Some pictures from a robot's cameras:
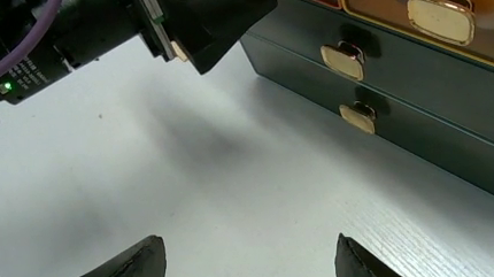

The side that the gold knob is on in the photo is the right.
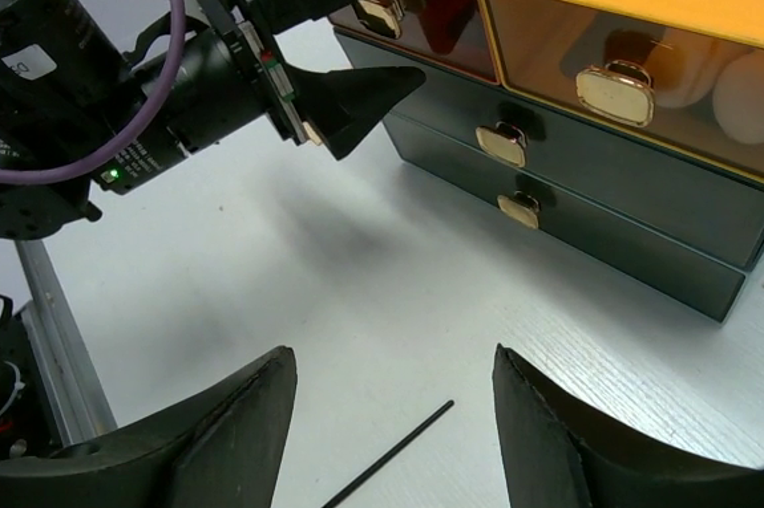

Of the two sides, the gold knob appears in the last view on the right.
